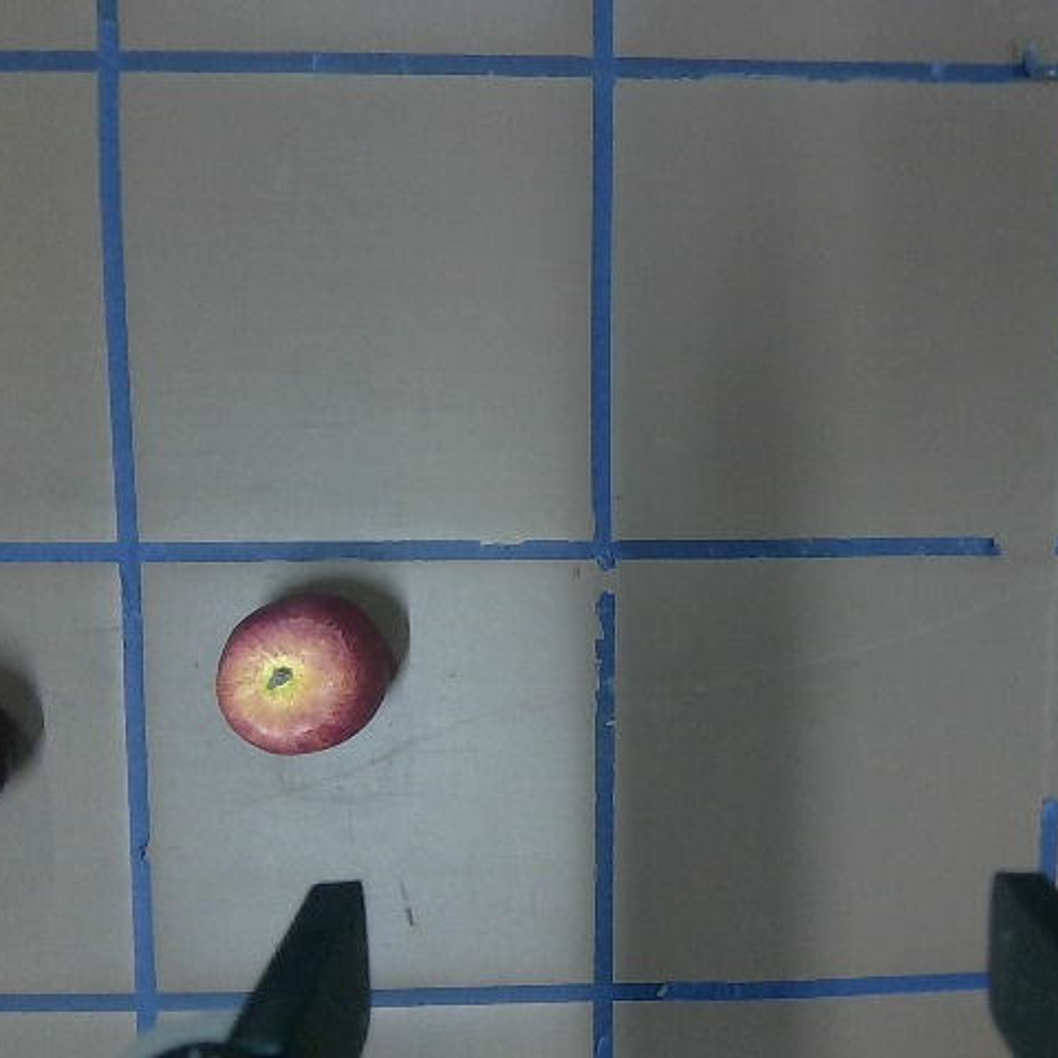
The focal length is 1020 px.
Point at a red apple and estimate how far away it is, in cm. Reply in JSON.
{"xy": [305, 662], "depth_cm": 46.0}
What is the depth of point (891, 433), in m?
0.52
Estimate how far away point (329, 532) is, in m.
0.52
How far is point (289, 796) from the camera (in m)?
0.53
